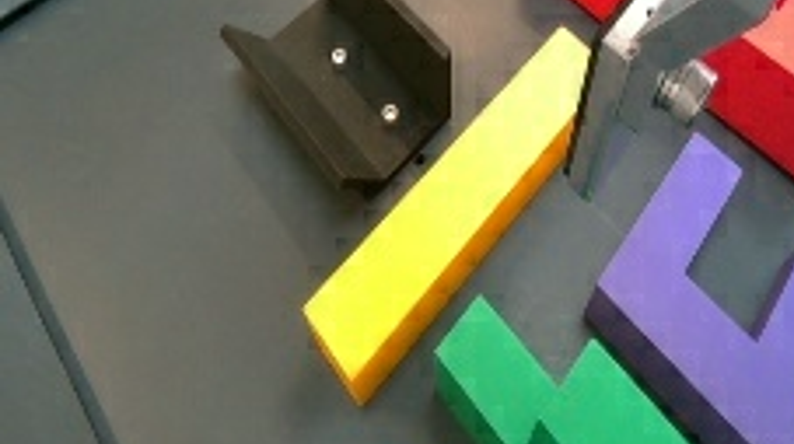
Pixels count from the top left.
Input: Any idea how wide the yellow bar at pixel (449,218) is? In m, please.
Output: 0.049 meters
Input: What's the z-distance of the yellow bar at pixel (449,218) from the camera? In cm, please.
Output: 28.1 centimeters
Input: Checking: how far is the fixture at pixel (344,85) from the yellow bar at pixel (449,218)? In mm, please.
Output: 116 millimeters
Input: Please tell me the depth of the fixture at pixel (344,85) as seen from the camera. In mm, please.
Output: 356 millimeters
